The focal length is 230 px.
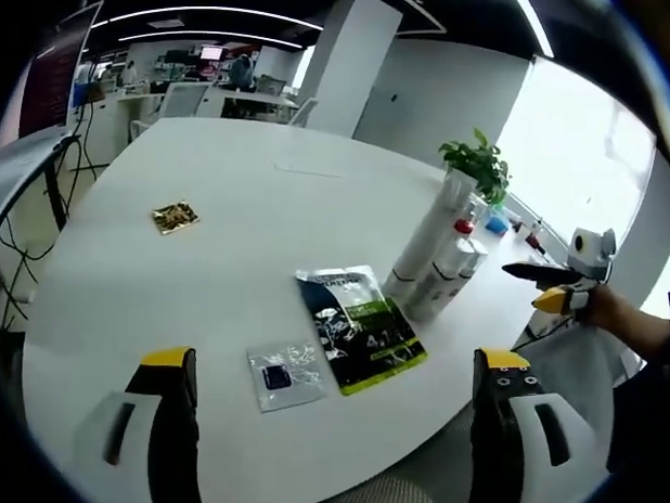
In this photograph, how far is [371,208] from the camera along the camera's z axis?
51.1cm

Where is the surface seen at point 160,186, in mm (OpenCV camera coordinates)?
(-323, -119, 324)

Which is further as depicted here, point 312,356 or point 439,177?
point 439,177

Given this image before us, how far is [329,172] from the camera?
60.5cm

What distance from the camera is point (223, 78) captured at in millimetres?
2766

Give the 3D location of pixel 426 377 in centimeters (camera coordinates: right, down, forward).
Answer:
(10.6, 14.7, 22.2)

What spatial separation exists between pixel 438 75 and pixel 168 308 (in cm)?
364.6

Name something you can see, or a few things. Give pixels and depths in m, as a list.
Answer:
- white table (202, 282): 0.226 m
- green sachet (359, 325): 0.250 m

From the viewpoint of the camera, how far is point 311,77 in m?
2.454

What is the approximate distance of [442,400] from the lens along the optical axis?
0.201 meters

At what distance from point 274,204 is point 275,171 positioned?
154 mm

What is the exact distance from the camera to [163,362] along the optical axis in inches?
2.93

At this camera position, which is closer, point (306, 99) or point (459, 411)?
point (459, 411)

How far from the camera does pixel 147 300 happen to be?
0.179 meters

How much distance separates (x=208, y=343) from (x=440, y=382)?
0.845 ft

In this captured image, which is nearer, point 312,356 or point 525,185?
point 312,356

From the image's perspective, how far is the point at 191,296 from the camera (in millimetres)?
208

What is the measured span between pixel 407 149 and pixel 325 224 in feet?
10.231
